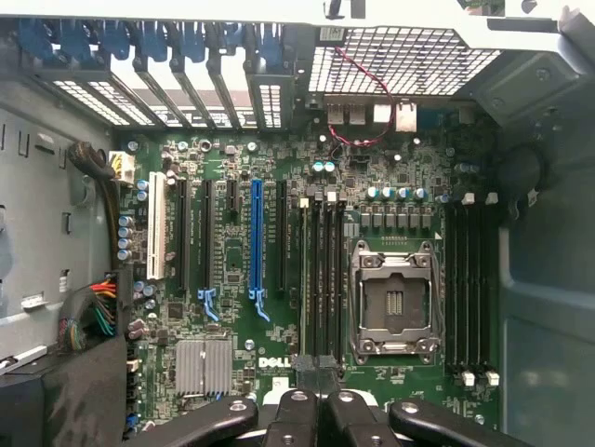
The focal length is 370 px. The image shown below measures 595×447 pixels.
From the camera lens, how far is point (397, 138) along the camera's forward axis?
318 millimetres

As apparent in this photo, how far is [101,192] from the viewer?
0.294m

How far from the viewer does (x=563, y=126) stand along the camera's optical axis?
245mm

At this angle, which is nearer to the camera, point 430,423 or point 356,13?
point 430,423

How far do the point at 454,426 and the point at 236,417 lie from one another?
0.048 metres

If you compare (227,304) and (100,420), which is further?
(227,304)

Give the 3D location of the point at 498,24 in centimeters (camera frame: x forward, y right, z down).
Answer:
(18.5, 10.3, -10.3)

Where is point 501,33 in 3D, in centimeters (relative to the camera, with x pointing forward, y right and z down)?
(18.4, 10.4, -9.9)

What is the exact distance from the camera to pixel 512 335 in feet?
0.980

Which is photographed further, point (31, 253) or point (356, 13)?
point (31, 253)

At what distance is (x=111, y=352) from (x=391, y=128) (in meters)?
0.282

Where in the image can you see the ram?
(304,279)

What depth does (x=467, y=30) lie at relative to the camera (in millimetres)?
178

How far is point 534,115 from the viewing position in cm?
24.5

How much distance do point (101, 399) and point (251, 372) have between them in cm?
11.3

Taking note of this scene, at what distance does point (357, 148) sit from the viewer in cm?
31.5

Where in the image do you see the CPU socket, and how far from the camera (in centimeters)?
(393,300), 31.1 centimeters

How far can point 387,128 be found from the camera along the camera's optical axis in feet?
0.990

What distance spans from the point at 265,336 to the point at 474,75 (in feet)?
0.831
